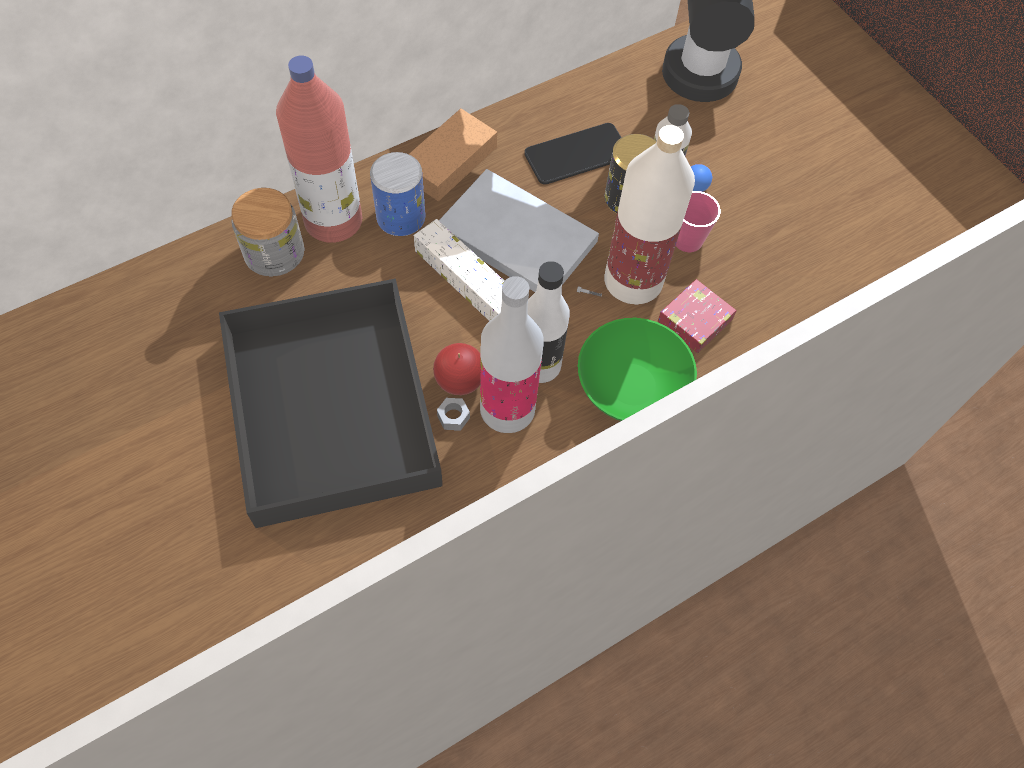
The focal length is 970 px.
Calculate the distance from the ball located at (701, 177) to the bin located at (327, 403). Measure in feet. Leave out the unit. 2
Calculate the distance from the surface at (250, 433) to the surface at (465, 134). Measure in feet. Leave out the unit. 2
Calculate the distance from the surface at (431, 124) to the jar located at (267, 231). Measure in feet. Leave out the unit. 3
